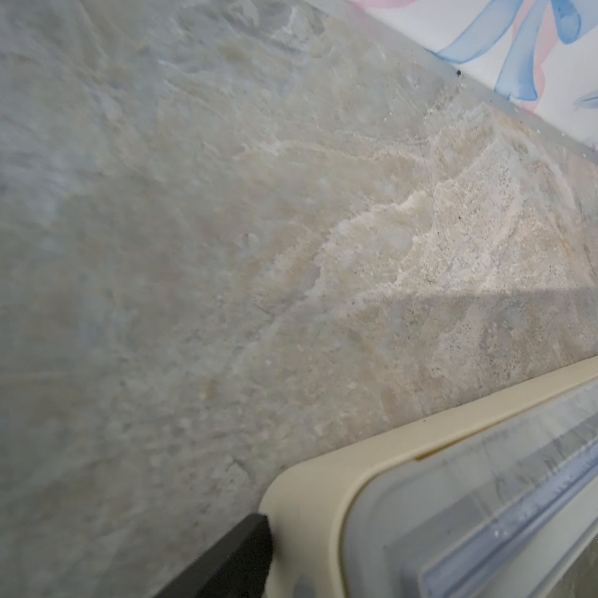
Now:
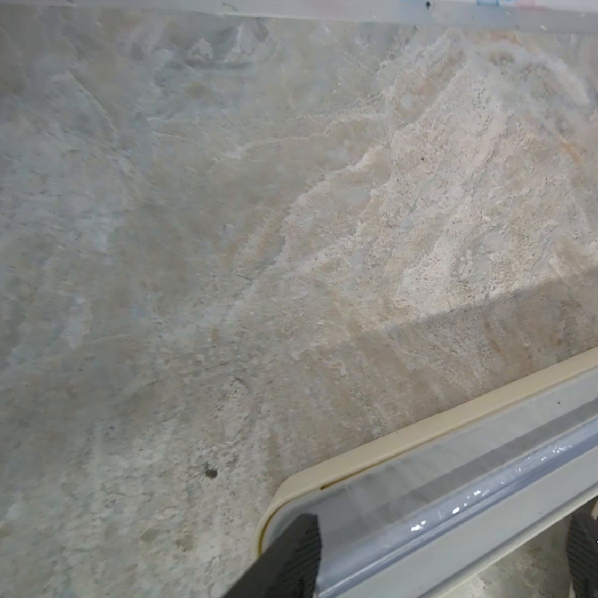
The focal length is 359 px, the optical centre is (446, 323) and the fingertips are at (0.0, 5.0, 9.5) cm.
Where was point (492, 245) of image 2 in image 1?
[512, 321]
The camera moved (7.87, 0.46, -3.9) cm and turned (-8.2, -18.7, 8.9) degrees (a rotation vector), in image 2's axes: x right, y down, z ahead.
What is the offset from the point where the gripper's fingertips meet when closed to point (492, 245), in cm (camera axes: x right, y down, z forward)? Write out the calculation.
Match in image 1: (512, 321)
Lens distortion: small
Corrected for the turn = (512, 321) rotated by (8.2, 18.7, -8.9) degrees = (642, 244)
Shift in x = 642 - 492 = 150 px
Pixels from centre = 642 - 446 = 196 px
Depth = (focal length * move right - pixels from centre * move ahead) / shift = (359 * 7.87 - 196 * (-3.9)) / 150 = (2825.33 - (-764.4)) / 150 = 3589.73 / 150 = 23.9 cm
Right of the camera ~ 3.1 cm
Down from the camera ~ -4.8 cm
Offset = (right, down, depth) - fingertips = (3.1, -4.8, 23.9) - (0.0, 5.0, 9.5) = (3.1, -9.8, 14.4) cm
Between the fingers? no
